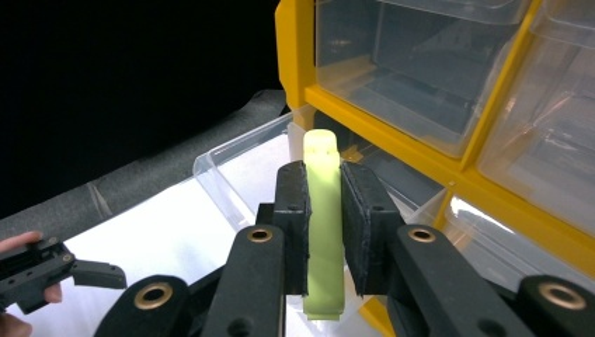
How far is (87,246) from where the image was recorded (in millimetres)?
384

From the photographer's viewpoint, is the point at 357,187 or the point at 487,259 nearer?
the point at 357,187

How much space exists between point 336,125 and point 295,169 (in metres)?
0.172

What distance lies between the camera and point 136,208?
0.428m

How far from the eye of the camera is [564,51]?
0.346 feet

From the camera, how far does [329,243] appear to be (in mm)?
92

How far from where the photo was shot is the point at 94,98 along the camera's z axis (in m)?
1.117

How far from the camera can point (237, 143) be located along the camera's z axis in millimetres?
211

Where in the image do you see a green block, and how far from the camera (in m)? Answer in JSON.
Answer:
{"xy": [323, 232], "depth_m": 0.093}

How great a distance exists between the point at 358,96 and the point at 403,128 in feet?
0.119

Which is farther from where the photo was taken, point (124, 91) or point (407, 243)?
point (124, 91)

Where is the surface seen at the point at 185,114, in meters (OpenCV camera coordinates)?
(-0.514, -0.249, 1.411)

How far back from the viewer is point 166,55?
3.907ft

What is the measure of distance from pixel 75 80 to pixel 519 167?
1.292m

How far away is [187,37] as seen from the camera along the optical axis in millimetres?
1203

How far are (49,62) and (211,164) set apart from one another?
3.703ft

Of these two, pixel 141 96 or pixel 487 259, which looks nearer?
pixel 487 259

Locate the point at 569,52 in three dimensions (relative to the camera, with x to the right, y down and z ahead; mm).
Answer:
(94, -40, 105)
